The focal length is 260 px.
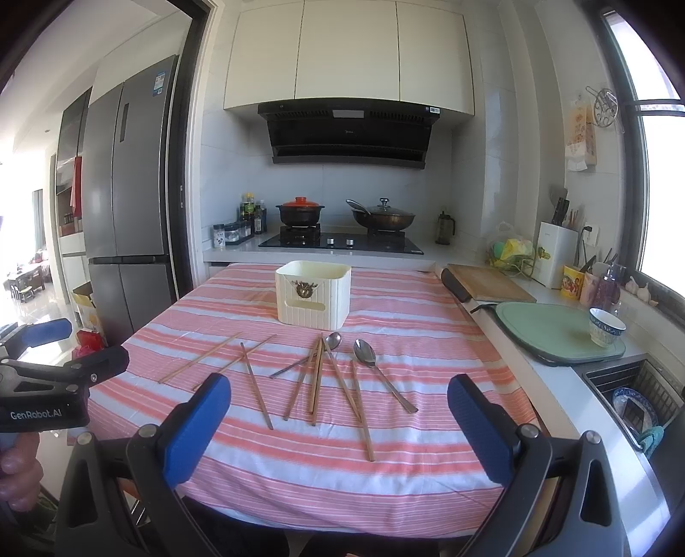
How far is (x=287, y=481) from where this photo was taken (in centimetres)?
25.5

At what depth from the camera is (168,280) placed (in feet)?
3.56

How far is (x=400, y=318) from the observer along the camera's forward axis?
665 mm

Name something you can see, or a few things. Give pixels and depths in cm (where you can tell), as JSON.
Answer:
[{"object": "green mat", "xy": [552, 330], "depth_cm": 45.1}, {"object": "sink", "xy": [637, 406]}, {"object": "bowl", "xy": [605, 326]}, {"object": "cream utensil box", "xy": [313, 298], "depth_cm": 57.9}, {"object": "wooden board", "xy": [487, 282], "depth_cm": 72.9}, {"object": "pink-striped tablecloth", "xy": [325, 466], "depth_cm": 27.5}]

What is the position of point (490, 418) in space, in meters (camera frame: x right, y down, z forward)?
(0.055, 0.044, 0.075)

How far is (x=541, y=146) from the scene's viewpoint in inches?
27.83

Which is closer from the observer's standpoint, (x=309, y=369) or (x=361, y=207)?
(x=309, y=369)

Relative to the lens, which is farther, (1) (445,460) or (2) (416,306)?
(2) (416,306)

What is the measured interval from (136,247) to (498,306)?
1534mm

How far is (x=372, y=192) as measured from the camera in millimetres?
1486

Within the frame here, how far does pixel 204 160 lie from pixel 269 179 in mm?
557

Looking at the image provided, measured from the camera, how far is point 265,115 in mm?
1062

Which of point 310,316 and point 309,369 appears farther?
point 310,316

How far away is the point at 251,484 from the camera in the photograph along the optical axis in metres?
0.25

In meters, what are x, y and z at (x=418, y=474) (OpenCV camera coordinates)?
(0.099, 0.221, 0.262)

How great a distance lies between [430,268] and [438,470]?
881 mm

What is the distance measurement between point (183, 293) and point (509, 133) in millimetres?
1713

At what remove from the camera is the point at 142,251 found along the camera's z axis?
1046 mm
